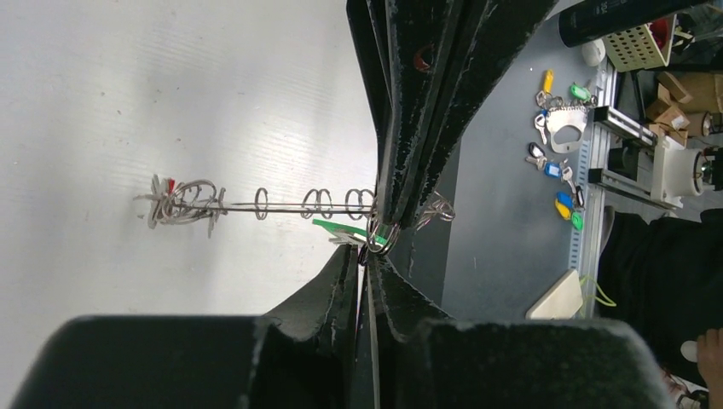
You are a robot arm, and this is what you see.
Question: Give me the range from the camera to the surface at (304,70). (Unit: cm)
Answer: That's 38.8 centimetres.

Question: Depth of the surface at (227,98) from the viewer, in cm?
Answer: Approximately 34.5 centimetres.

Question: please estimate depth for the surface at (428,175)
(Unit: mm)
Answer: Roughly 104 millimetres.

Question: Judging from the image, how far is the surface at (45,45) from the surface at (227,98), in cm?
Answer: About 13.2 centimetres.

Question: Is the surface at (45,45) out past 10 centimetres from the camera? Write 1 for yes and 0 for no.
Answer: 1

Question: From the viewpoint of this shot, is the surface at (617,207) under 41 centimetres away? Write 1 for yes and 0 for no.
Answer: 0

